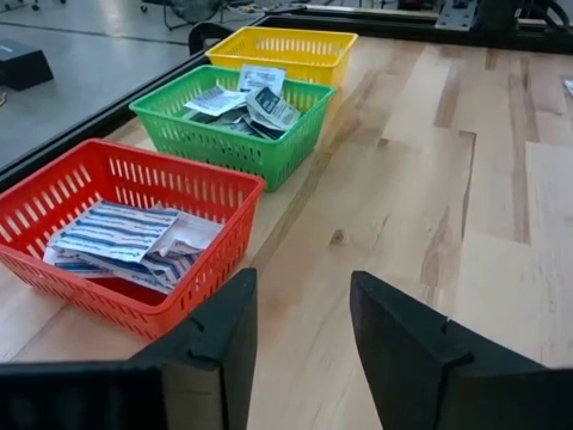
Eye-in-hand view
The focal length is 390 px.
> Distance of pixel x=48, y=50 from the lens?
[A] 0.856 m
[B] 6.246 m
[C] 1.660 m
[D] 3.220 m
D
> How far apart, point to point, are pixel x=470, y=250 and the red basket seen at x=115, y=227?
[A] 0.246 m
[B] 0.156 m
A
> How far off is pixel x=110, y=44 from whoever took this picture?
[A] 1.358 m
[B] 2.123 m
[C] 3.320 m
C
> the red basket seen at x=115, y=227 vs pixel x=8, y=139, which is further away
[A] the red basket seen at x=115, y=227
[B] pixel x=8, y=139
B
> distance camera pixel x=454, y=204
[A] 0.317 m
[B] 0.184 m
A
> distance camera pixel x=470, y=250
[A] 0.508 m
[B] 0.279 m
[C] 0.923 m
B
